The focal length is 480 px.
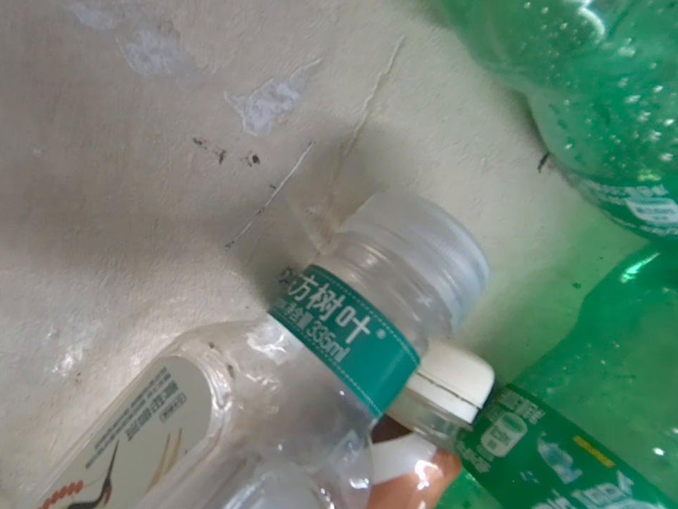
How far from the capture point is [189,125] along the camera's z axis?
0.137 meters

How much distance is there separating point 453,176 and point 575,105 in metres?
0.045

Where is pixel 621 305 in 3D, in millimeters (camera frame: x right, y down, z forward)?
(86, 16, 189)

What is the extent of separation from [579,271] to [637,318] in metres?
0.030

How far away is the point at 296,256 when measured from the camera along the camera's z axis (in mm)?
161

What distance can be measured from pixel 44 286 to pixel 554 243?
0.178 m

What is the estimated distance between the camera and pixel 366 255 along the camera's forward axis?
0.449 feet

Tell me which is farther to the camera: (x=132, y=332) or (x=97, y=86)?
(x=132, y=332)

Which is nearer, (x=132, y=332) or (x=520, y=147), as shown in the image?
(x=132, y=332)

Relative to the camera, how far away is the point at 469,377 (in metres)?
0.159

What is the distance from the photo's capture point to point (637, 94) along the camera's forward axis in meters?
0.133

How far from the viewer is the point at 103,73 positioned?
0.123 metres

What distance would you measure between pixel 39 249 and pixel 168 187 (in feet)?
0.141

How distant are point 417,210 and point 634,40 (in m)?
0.052

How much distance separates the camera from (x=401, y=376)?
0.440 ft

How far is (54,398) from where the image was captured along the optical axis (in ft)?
0.446

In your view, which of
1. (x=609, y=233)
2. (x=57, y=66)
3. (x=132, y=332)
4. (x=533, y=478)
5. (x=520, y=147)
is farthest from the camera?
(x=609, y=233)

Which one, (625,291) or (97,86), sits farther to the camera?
(625,291)

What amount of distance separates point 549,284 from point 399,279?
93mm

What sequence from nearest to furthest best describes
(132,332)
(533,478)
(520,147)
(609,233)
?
1. (132,332)
2. (533,478)
3. (520,147)
4. (609,233)

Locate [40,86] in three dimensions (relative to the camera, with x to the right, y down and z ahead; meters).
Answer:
(-0.082, -0.044, 0.116)

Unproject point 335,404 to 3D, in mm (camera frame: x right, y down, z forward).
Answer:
(-2, 35, 124)

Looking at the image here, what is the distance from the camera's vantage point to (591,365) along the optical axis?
0.595 ft
